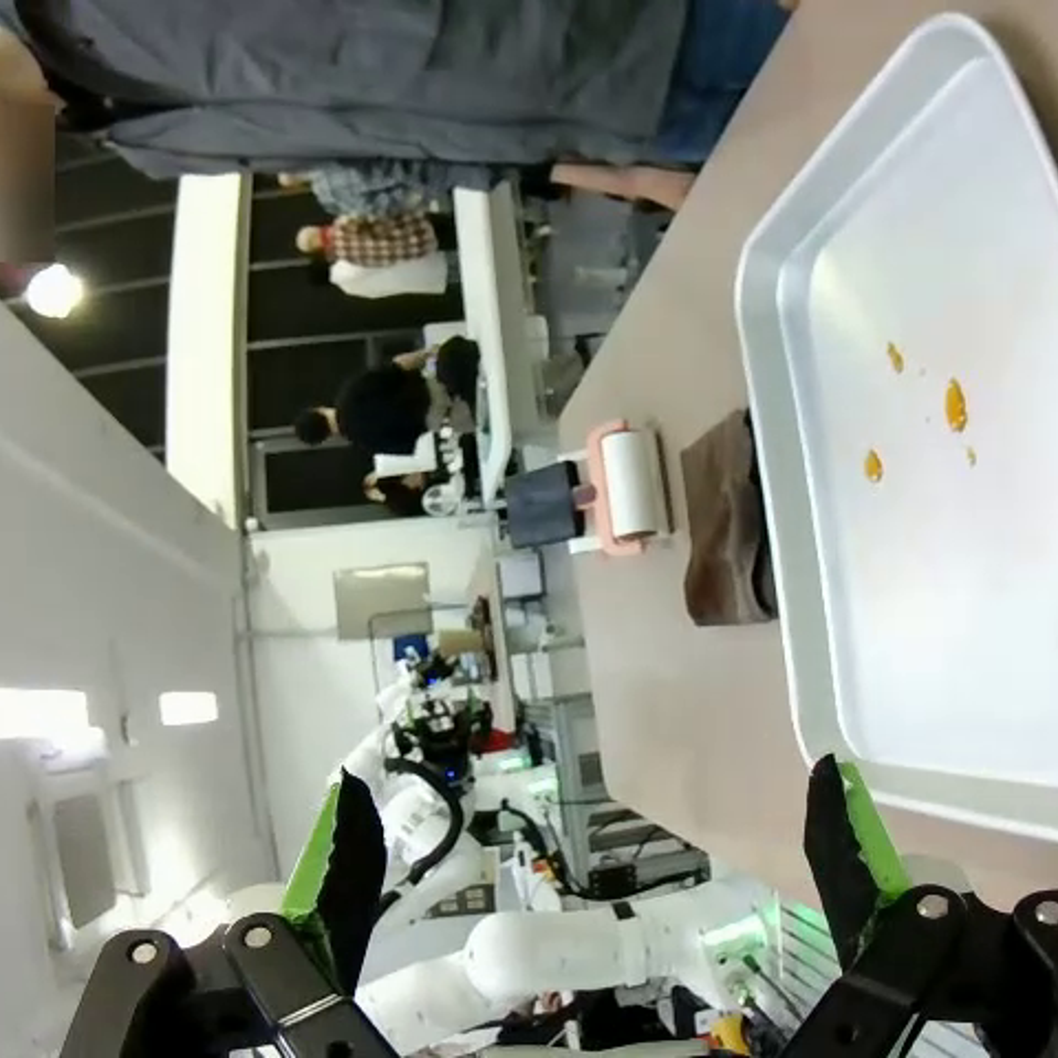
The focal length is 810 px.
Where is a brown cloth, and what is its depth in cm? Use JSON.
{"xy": [728, 585], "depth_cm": 63.5}
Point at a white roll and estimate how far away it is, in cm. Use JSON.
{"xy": [627, 457], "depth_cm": 80.0}
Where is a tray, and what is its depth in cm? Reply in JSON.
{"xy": [979, 622], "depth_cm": 35.6}
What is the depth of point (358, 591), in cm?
600.1
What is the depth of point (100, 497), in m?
3.470
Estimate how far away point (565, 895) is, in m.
2.392
